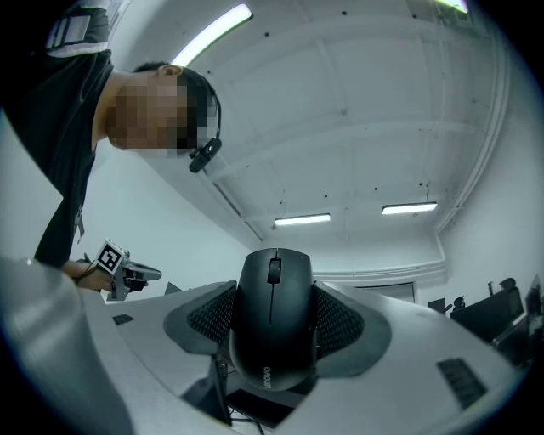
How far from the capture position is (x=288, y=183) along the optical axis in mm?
2773

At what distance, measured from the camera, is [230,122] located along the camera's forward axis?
1.92 meters

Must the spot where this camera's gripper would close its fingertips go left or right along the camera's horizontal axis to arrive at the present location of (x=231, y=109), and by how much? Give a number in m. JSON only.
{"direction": "left", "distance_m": 0.710}

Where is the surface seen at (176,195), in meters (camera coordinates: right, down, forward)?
(-1.834, -0.419, 2.058)

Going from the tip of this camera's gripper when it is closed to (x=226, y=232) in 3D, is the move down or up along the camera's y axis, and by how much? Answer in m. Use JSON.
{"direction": "down", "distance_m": 0.311}

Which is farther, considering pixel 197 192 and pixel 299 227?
pixel 299 227

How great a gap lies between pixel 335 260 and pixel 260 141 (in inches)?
132.75

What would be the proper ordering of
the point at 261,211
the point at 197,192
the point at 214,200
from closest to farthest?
the point at 197,192 → the point at 214,200 → the point at 261,211

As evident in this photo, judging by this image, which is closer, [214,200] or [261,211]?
[214,200]

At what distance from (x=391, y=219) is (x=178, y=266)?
484.9 centimetres

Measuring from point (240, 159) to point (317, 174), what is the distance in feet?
5.28

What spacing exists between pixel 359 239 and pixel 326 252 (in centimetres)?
98.9

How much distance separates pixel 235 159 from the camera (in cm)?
252.1

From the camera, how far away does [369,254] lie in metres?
2.85

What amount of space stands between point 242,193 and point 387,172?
10.869ft

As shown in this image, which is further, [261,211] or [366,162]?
[261,211]

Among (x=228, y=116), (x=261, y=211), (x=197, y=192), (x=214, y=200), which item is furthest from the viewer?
(x=261, y=211)

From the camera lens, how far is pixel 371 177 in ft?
7.00

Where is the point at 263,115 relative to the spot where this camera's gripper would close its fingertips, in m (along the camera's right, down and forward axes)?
(-0.159, -1.719, 1.663)

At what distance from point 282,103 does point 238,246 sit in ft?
11.02

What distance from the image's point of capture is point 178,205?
2.07m

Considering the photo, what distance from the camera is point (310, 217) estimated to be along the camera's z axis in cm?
254.0

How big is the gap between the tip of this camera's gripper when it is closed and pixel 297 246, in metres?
4.03

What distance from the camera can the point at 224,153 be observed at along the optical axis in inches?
96.15

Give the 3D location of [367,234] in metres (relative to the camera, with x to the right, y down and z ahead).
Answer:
(2.600, 0.468, 3.108)

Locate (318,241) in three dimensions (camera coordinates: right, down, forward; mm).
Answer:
(1334, 714, 3735)

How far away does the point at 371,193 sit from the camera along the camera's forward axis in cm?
238.5
